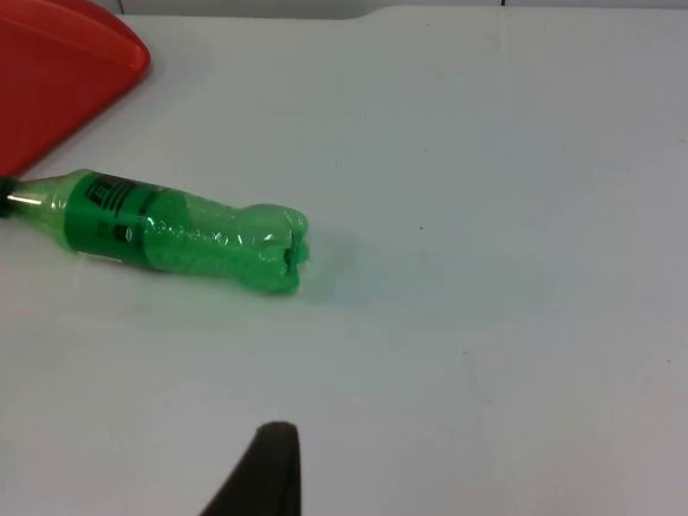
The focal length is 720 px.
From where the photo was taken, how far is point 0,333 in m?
0.477

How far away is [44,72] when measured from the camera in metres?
0.668

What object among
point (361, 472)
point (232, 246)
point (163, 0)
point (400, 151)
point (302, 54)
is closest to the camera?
point (361, 472)

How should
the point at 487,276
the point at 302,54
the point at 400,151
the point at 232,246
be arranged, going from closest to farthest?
the point at 232,246 → the point at 487,276 → the point at 400,151 → the point at 302,54

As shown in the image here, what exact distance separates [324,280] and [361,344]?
0.196 ft

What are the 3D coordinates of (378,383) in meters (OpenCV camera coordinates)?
(0.021, 0.077, 0.443)

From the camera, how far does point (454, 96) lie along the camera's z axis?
0.635m

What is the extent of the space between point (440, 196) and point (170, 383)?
244 mm

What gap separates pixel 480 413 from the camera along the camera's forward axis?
42.7 centimetres

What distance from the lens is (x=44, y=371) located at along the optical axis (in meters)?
0.456

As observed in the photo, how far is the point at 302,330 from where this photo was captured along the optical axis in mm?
471

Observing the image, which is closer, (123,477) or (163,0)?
(123,477)

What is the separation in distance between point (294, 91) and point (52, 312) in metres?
0.289

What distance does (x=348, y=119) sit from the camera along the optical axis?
61.7 centimetres

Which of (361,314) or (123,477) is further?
(361,314)

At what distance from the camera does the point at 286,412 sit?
1.413 ft

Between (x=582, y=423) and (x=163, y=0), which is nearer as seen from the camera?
(x=582, y=423)

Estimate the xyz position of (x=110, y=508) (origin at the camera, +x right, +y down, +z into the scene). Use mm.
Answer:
(-128, 138, 395)

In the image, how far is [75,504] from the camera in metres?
0.397

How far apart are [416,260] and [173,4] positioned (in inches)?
16.95

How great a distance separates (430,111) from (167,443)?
356 millimetres

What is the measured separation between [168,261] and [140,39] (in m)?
0.284

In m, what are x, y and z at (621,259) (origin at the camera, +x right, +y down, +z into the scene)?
(0.191, 0.001, 0.505)
